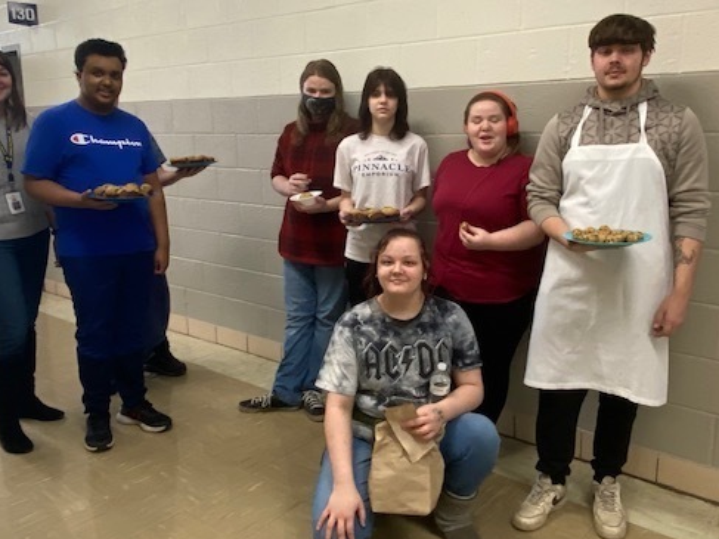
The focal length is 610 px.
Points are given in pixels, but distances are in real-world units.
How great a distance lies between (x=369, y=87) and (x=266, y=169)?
1.03 metres

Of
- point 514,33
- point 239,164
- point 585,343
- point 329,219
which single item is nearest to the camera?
point 585,343

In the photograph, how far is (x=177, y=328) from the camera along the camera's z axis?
154 inches

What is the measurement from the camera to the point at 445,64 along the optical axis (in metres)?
2.40

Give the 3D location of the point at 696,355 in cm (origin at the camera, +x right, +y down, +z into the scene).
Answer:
(112, 29, 200)

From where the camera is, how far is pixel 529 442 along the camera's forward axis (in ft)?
8.05

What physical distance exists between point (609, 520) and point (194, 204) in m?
2.72

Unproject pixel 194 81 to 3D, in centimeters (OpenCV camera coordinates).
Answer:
(-92, -105, 343)

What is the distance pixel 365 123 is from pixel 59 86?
2967 mm

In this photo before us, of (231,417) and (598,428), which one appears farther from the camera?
(231,417)

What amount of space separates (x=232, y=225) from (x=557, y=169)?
209 cm

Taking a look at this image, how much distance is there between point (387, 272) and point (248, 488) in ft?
3.34

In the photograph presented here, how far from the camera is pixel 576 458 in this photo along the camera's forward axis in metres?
2.34

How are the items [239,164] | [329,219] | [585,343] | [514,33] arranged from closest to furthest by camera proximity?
[585,343]
[514,33]
[329,219]
[239,164]

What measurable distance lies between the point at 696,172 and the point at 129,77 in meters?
3.32

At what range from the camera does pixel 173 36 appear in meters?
3.46

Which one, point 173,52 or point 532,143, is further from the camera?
point 173,52

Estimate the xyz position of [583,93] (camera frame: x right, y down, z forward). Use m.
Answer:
(0.77, -0.61, 2.05)

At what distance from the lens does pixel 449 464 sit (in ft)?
5.86

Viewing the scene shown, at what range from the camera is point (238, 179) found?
10.9 ft

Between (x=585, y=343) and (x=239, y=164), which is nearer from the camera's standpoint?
(x=585, y=343)

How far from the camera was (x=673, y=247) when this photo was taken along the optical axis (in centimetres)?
172

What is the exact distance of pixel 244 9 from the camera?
3.08 meters
